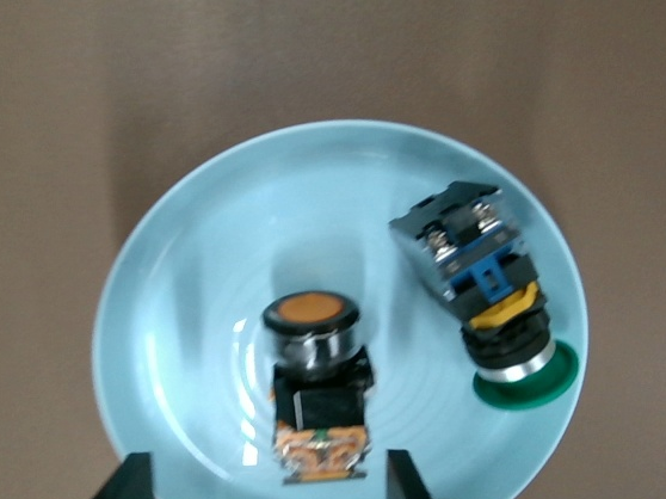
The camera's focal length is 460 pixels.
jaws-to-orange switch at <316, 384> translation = 0.6 inches to the right, then 1.2 inches up, then 0.0 inches forward
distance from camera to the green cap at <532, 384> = 6.4 inches
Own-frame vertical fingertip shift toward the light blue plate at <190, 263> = Up
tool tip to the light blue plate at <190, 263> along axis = 0.6 inches
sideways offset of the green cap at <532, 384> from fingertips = 3.6 inches to the right
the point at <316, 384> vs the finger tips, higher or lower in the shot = Higher
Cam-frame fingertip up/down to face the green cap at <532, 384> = Up
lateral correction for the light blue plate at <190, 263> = Left
